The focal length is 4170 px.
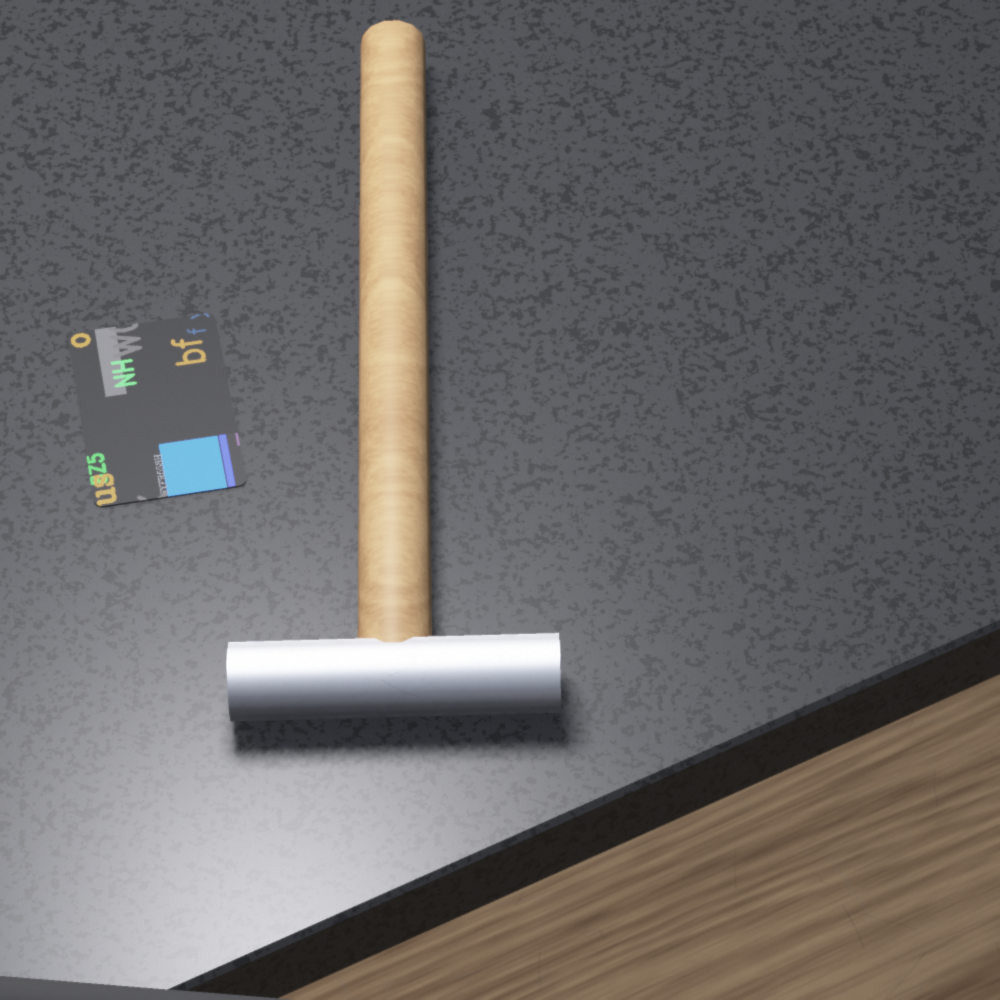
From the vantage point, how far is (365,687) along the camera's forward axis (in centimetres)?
137.8

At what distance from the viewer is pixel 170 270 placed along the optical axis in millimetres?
1539

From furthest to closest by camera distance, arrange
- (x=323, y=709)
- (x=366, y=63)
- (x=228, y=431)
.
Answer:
(x=366, y=63) → (x=228, y=431) → (x=323, y=709)

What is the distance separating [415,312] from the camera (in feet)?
4.89

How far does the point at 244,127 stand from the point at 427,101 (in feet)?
0.23

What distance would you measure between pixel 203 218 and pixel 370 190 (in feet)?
0.22

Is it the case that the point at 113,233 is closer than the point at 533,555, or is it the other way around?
the point at 533,555

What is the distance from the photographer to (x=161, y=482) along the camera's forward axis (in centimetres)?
146.8

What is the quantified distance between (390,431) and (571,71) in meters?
0.22

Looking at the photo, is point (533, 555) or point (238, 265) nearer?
point (533, 555)

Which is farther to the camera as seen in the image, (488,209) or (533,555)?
(488,209)

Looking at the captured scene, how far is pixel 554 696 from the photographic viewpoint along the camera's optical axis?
137.9 centimetres

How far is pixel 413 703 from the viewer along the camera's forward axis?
54.34 inches

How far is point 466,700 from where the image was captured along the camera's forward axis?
1.38m

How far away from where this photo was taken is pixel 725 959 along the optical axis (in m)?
2.44

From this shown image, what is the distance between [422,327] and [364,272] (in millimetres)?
35

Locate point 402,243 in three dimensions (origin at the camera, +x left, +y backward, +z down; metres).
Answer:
(0.035, -1.510, -0.093)

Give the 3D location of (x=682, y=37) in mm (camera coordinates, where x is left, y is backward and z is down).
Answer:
(-71, -1617, -179)

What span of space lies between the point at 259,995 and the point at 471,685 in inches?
4.87

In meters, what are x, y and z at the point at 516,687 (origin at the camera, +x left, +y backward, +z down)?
(-0.005, -1.378, 0.062)

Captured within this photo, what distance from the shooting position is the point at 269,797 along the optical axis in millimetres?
1375

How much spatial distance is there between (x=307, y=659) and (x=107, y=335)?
19.4 centimetres

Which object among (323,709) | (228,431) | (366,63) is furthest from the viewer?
(366,63)
